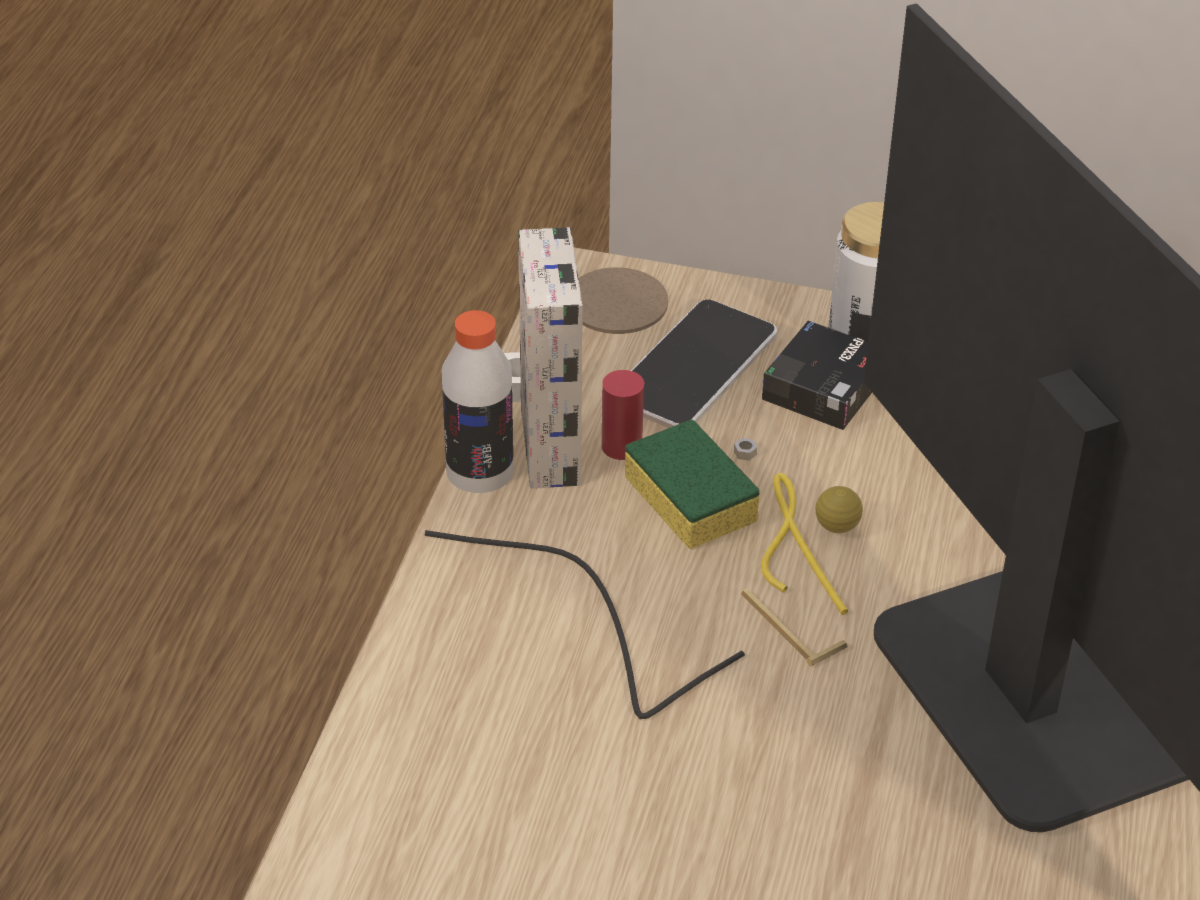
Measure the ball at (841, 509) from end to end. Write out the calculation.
Real size: about 3.5 cm
Edges: (815, 509), (862, 509)
Size in the image = 862 - 815 = 47 px
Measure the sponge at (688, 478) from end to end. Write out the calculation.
Real size: about 10.1 cm
Edges: (650, 436), (734, 530)
Size in the image = sqrt((734 - 650)^2 + (530 - 436)^2) = 126 px
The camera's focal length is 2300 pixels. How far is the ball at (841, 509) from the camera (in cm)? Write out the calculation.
Distance = focal length * real size / size in the image = 2300 * 3.5 / 47 = 171.3 cm
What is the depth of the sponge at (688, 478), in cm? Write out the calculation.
Distance = focal length * real size / size in the image = 2300 * 10.1 / 126 = 184.4 cm
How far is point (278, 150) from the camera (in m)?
3.727
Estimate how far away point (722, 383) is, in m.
1.870
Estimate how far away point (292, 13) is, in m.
4.041
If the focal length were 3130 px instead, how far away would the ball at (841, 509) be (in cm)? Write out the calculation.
Distance = focal length * real size / size in the image = 3130 * 3.5 / 47 = 233.1 cm
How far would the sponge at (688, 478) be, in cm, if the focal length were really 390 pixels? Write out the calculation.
Distance = focal length * real size / size in the image = 390 * 10.1 / 126 = 31.3 cm
